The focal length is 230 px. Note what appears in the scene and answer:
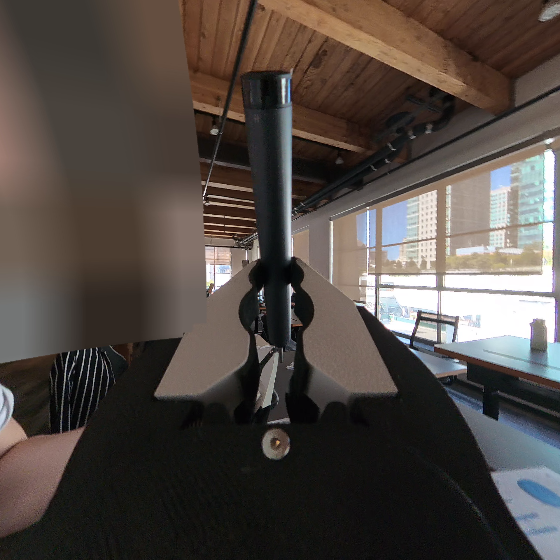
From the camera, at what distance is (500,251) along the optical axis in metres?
2.88

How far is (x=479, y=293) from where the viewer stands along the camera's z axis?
309.5 centimetres

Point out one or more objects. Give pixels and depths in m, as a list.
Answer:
- long dark counter [509,360]: 1.066 m

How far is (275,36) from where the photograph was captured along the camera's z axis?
2059mm

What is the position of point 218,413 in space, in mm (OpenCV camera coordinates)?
(-15, 33, 58)

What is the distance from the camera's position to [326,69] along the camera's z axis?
7.841 feet

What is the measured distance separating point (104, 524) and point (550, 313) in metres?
3.82

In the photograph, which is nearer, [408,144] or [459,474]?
[459,474]

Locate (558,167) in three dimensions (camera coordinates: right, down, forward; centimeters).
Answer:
(283.7, -114.4, 239.7)

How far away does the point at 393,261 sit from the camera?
14.017 feet

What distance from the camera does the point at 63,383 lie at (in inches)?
47.97

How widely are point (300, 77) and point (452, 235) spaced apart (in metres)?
2.85

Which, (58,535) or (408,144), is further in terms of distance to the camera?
(408,144)

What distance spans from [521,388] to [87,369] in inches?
83.33

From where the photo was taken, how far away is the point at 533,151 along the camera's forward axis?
2.53m

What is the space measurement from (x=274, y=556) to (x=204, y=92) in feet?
10.61

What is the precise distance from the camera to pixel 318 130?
9.850ft

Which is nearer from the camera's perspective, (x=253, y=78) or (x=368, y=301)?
(x=253, y=78)
